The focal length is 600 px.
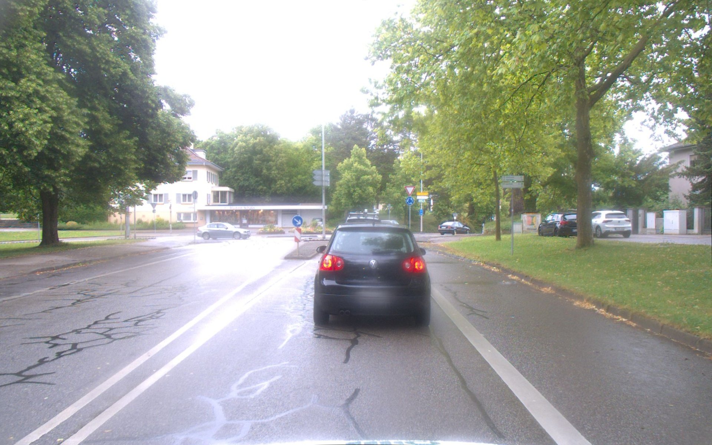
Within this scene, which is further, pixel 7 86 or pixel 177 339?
pixel 7 86

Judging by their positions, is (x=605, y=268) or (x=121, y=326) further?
(x=605, y=268)

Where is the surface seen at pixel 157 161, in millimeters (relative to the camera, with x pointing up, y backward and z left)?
(3002, -33037, 11298)

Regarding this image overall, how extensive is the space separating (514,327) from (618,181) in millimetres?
40435

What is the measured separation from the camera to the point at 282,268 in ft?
60.9

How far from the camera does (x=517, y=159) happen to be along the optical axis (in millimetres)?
27005

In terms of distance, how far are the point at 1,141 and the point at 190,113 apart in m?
11.0

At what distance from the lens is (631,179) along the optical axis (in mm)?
45395

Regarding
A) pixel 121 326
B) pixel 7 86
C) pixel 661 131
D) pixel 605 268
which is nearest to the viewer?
pixel 121 326

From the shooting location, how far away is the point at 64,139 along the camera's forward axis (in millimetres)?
23773

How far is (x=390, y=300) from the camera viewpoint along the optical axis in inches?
320

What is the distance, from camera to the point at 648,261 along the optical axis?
16687 mm

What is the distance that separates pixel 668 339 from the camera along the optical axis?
27.4ft

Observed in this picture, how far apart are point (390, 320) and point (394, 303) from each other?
579mm

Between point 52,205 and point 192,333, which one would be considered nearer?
point 192,333

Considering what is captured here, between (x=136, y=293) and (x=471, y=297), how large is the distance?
23.5ft

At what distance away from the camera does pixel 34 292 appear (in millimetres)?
14153

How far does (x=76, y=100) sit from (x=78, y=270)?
31.1ft

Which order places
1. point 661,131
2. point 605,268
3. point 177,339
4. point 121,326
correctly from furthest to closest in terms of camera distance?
point 661,131 > point 605,268 > point 121,326 > point 177,339

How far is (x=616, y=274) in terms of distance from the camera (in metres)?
14.9

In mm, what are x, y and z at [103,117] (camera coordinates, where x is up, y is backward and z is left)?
(4413, -27316, 11779)

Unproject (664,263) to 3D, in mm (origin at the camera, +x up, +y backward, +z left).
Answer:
(-1126, -15797, -7985)

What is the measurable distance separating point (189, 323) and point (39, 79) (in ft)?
59.1
